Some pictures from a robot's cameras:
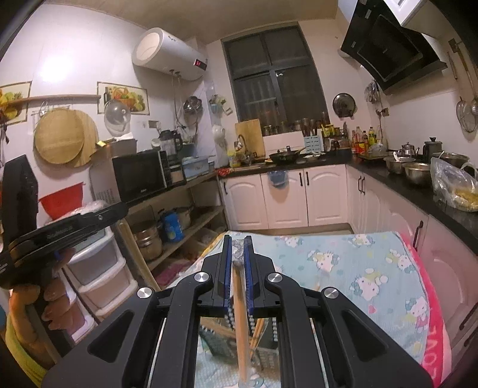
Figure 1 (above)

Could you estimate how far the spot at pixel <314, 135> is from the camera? Roughly 6 ft.
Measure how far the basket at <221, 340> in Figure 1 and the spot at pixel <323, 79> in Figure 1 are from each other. Estimated: 8 ft.
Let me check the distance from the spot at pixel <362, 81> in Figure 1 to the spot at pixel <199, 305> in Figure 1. About 8 ft, straight-line.
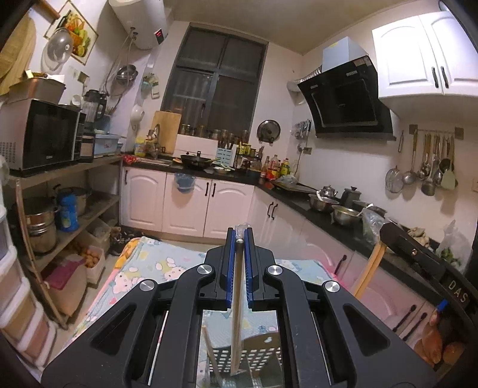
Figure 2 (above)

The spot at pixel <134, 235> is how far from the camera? Close to 5 ft.
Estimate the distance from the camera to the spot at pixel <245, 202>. Around 6 ft.
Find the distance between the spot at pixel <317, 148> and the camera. Maybe 6 ft.
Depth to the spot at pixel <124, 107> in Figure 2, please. I'd say 5 ft.
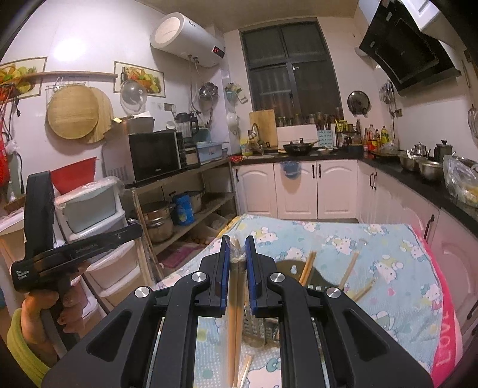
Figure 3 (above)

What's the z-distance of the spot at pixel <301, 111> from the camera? Somewhere near 7 ft.
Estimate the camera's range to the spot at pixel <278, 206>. 6 ft, roughly.
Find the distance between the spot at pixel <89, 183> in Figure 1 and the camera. It's roughly 3 ft from the lens.
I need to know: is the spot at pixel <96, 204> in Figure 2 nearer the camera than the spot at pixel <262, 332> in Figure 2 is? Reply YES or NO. NO
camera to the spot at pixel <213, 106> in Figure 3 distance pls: Roughly 6 ft from the viewpoint.
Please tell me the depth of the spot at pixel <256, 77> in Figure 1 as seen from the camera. It's 7 ft away.
